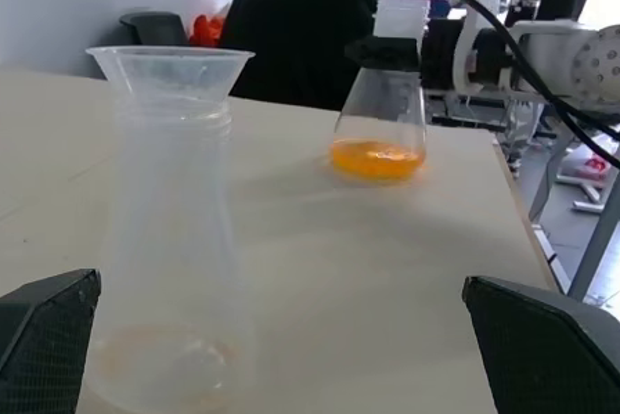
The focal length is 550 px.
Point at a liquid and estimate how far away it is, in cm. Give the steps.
Position in the image: (366, 158)
Opposite edges: (330, 155), (423, 164)
Size in pixels = √((423 − 330)² + (164 − 155)²) = 93 px
Actual size ≈ 8.7 cm
Distance = focal length × actual size ÷ size in pixels = 550 × 8.7 ÷ 93 = 51.5 cm
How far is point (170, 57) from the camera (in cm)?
17.1
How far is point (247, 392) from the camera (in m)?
0.248
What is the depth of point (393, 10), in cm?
43.7
